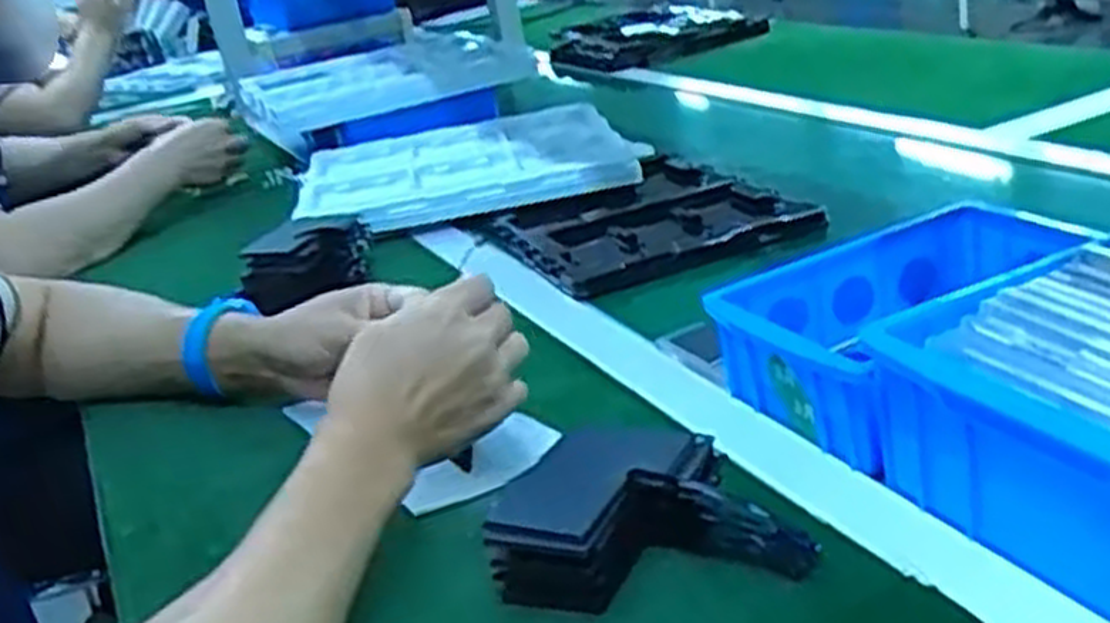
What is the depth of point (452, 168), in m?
1.10
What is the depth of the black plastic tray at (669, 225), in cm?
93.7
